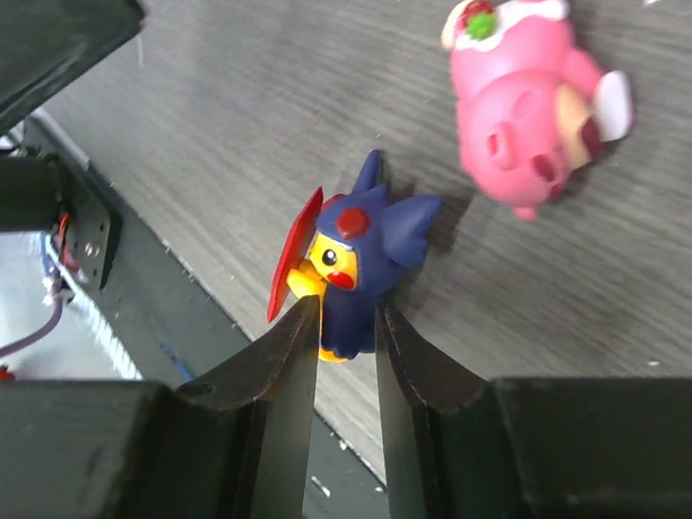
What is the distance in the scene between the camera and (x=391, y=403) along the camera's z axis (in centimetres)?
9.4

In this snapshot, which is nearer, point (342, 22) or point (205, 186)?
point (342, 22)

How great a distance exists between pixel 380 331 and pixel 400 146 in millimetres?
74

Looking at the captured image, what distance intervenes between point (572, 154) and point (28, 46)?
0.125 metres

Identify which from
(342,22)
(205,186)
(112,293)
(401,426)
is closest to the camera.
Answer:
(401,426)

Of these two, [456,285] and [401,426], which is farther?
[456,285]

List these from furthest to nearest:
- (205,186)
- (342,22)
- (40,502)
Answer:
(205,186), (342,22), (40,502)

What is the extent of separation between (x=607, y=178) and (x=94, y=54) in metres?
0.133

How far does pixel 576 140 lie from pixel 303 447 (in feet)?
0.329

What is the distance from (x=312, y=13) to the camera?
18.5cm

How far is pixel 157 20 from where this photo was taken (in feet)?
0.868

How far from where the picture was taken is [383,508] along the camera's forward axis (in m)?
0.187

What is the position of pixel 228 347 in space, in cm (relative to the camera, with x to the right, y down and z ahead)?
(-6.5, 4.9, 24.8)

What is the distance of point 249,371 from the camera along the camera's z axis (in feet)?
0.274

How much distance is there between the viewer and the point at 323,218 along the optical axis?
0.146 m

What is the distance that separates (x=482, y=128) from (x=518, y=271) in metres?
0.053

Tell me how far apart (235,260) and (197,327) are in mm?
58

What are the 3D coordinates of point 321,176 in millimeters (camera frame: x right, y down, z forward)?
(-10, -36, 191)

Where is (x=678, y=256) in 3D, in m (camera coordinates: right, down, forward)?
(0.086, -0.001, 0.112)

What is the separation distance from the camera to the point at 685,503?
0.029 meters

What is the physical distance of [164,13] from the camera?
0.850 ft

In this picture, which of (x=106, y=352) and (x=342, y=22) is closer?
(x=342, y=22)

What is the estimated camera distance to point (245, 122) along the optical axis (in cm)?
22.1
